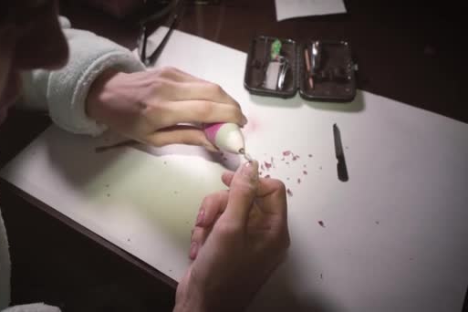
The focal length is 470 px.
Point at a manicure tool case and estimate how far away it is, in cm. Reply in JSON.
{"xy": [301, 69], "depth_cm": 58.6}
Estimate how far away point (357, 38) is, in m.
0.64
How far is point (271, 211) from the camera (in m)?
0.45
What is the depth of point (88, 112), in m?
0.51
